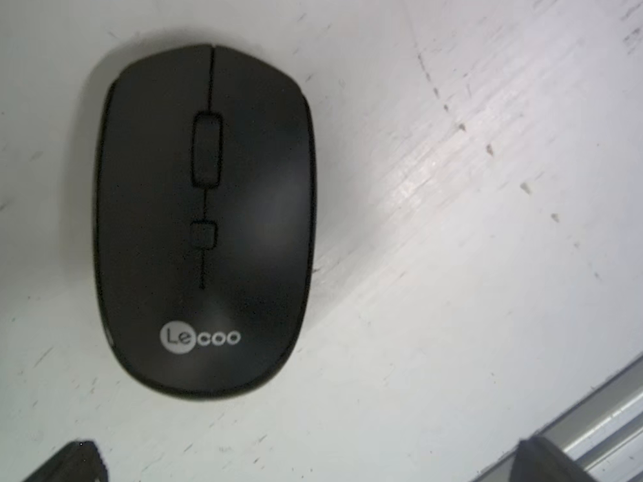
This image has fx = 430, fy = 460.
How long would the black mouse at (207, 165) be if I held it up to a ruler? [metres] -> 0.087 metres
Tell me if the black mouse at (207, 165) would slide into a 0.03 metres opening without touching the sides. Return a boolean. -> false
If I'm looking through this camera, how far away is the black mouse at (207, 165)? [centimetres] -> 10.6 centimetres
